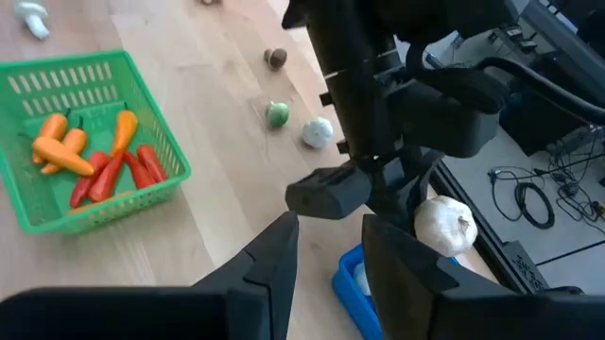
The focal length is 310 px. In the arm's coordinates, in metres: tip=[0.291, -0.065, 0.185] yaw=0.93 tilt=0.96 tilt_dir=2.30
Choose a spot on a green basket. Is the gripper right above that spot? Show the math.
Green basket: at (87, 83)
Going straight down, the gripper lands at: (257, 309)
Error right in the image: about -0.184 m
Error up in the image: about 0.182 m
Image right, in the arm's axes = (cos(yaw), sin(yaw)) = (cos(0.93), sin(0.93)) = (0.598, 0.802)
Image up, in the arm's axes = (-sin(yaw), cos(yaw)) = (-0.802, 0.598)
Move = error right * image right + error up * image up = -0.184 * (0.598, 0.802) + 0.182 * (-0.802, 0.598) = (-0.256, -0.039) m
Goal = tip + move = (0.291, -0.065) + (-0.256, -0.039) = (0.035, -0.104) m
Length of the move = sqrt((-0.256)^2 + (-0.039)^2) = 0.259 m
Lined up (within 0.02 m)? 0.259 >= 0.02, so no
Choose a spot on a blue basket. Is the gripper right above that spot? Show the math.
Blue basket: at (357, 302)
Going straight down, the gripper lands at: (257, 309)
Error right in the image: about 0.082 m
Error up in the image: about 0.005 m
Image right, in the arm's axes = (cos(yaw), sin(yaw)) = (cos(0.93), sin(0.93)) = (0.598, 0.802)
Image up, in the arm's axes = (-sin(yaw), cos(yaw)) = (-0.802, 0.598)
Move = error right * image right + error up * image up = 0.082 * (0.598, 0.802) + 0.005 * (-0.802, 0.598) = (0.045, 0.069) m
Goal = tip + move = (0.291, -0.065) + (0.045, 0.069) = (0.336, 0.004) m
Length of the move = sqrt(0.045^2 + 0.069^2) = 0.082 m
Lined up (within 0.02 m)? 0.082 >= 0.02, so no
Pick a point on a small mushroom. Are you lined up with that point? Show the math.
Small mushroom: at (276, 56)
Going straight down, the gripper lands at: (257, 309)
Error right in the image: about -0.006 m, ignoring height (the point only appears right of the landing spot because of the viewpoint)
Error up in the image: about 0.309 m
Image right, in the arm's axes = (cos(yaw), sin(yaw)) = (cos(0.93), sin(0.93)) = (0.598, 0.802)
Image up, in the arm's axes = (-sin(yaw), cos(yaw)) = (-0.802, 0.598)
Move = error right * image right + error up * image up = -0.006 * (0.598, 0.802) + 0.309 * (-0.802, 0.598) = (-0.251, 0.180) m
Goal = tip + move = (0.291, -0.065) + (-0.251, 0.180) = (0.040, 0.115) m
Length of the move = sqrt((-0.251)^2 + 0.180^2) = 0.309 m
Lined up (within 0.02 m)? 0.309 >= 0.02, so no
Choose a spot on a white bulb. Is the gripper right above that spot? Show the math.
White bulb: at (318, 131)
Going straight down, the gripper lands at: (257, 309)
Error right in the image: about 0.052 m
Error up in the image: about 0.193 m
Image right, in the arm's axes = (cos(yaw), sin(yaw)) = (cos(0.93), sin(0.93)) = (0.598, 0.802)
Image up, in the arm's axes = (-sin(yaw), cos(yaw)) = (-0.802, 0.598)
Move = error right * image right + error up * image up = 0.052 * (0.598, 0.802) + 0.193 * (-0.802, 0.598) = (-0.124, 0.157) m
Goal = tip + move = (0.291, -0.065) + (-0.124, 0.157) = (0.167, 0.092) m
Length of the move = sqrt((-0.124)^2 + 0.157^2) = 0.200 m
Lined up (within 0.02 m)? 0.200 >= 0.02, so no
